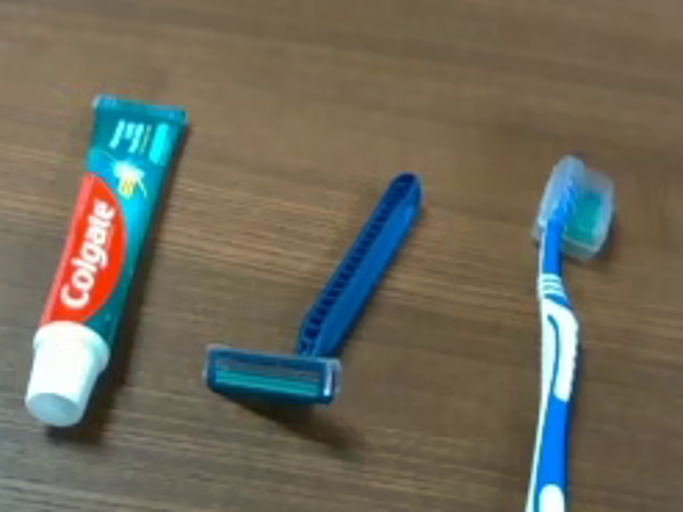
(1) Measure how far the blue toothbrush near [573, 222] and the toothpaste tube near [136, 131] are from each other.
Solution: 157 mm.
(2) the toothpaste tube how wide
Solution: 22 mm.
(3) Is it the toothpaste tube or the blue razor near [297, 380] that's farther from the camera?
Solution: The toothpaste tube.
